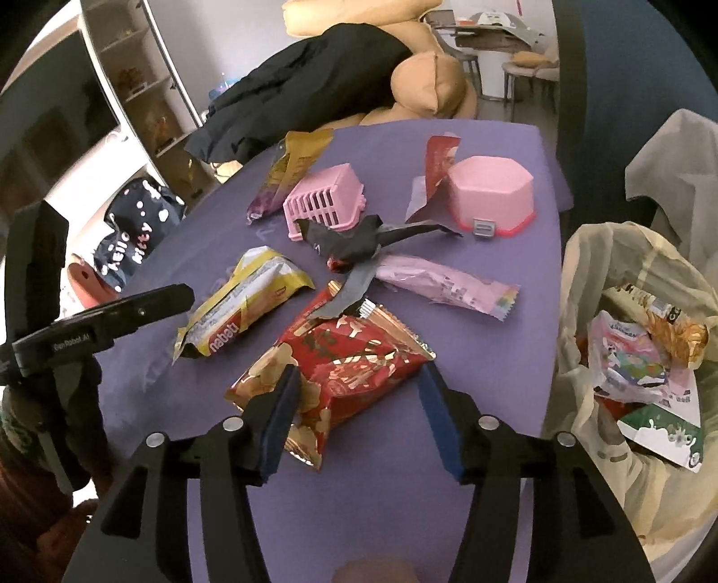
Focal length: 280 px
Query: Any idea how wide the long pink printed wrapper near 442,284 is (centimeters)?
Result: roughly 1.9cm
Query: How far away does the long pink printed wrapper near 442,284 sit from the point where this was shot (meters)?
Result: Maybe 0.132m.
